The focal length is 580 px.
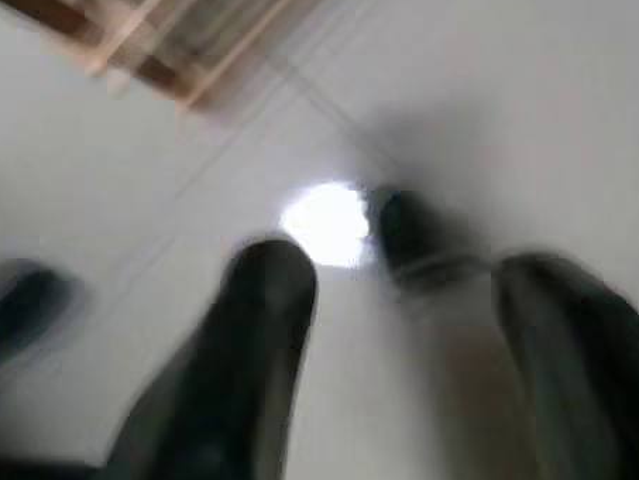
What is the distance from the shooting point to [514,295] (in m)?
0.09

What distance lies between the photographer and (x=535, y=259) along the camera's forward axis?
0.09 metres

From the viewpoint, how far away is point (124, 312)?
70.2cm

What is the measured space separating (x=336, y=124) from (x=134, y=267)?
0.936 ft

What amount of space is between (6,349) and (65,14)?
507 millimetres

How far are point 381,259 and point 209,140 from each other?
0.772 ft

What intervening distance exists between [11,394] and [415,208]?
1.925 ft

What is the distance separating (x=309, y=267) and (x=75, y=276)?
673 mm

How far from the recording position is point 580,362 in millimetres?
69

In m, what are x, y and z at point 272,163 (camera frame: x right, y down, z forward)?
(-0.052, -0.087, 0.649)

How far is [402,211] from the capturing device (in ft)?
2.10

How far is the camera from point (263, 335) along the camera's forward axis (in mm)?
74

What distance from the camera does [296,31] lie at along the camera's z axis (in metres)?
0.62

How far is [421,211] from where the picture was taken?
638 mm

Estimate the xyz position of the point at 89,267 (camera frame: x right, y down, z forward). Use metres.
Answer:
(-0.270, 0.032, 0.700)

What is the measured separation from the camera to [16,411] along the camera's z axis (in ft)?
2.63

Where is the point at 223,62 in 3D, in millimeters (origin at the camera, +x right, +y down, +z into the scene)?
(-104, -193, 627)
